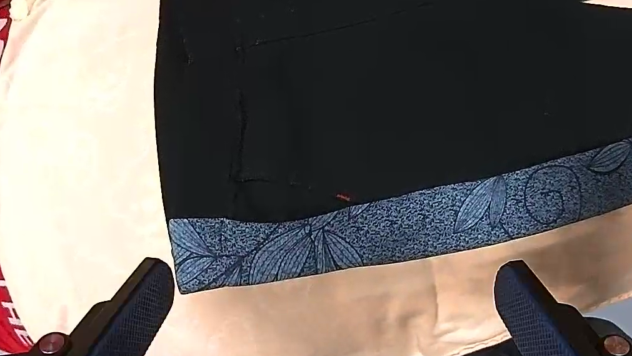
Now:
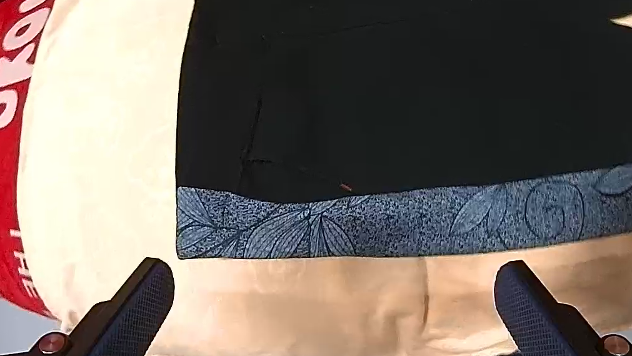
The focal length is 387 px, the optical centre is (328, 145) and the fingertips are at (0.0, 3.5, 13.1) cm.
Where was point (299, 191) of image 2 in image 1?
[296, 207]
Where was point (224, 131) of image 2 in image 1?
[210, 153]
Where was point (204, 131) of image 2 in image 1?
[188, 156]
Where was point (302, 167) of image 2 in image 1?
[294, 181]
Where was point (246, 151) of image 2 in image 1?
[236, 171]
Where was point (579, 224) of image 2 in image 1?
[577, 205]
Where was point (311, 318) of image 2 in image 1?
[322, 331]
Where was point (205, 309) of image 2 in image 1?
[211, 337]
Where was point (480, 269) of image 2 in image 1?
[486, 261]
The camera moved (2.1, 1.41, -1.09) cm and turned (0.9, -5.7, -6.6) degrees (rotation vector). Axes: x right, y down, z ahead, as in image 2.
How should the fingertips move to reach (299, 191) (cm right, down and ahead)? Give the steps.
Same point in image 1: (296, 207)
Lens distortion: small
Without the rotation = (296, 207) rotated by (-0.9, 5.7, 6.6) degrees = (327, 211)
Parallax in x = 327 − 299 = 28 px
Pixels from centre = 327 − 328 = -1 px
Depth = (focal length × move right − pixels from centre × move ahead) / parallax = (387 × 2.1 − (-1) × (-1.09)) / 28 = (812.7 − 1.09) / 28 = 811.61 / 28 = 29.0 cm
Right of the camera = (x − centre x) × depth / focal length = (299 − 328) × 29.0 / 387 = -2.2 cm
Down from the camera = (y − centre y) × depth / focal length = (191 − 145) × 29.0 / 387 = 3.4 cm
From the fingertips = (right, down, depth) − fingertips = (-2.2, 3.4, 29.0) − (0.0, 3.5, 13.1) = (-2.2, -0.1, 15.9) cm
Is that point where the fingertips would close? no
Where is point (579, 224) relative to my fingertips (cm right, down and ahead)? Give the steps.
Same point in image 1: (577, 205)
Lens distortion: noticeable, but triangulation still works here
Without the rotation = (577, 205) rotated by (-0.9, 5.7, 6.6) degrees = (626, 249)
Parallax in x = 626 − 579 = 47 px
Pixels from centre = 626 − 328 = 298 px
Depth = (focal length × move right − pixels from centre × move ahead) / parallax = (387 × 2.1 − 298 × (-1.09)) / 47 = (812.7 − (-324.82)) / 47 = 1137.52 / 47 = 24.2 cm
Right of the camera ≈ 18.8 cm
Down from the camera ≈ 5.9 cm
From the fingertips = (right, down, depth) − fingertips = (18.8, 5.9, 24.2) − (0.0, 3.5, 13.1) = (18.8, 2.4, 11.1) cm
Is that point where the fingertips would close? no
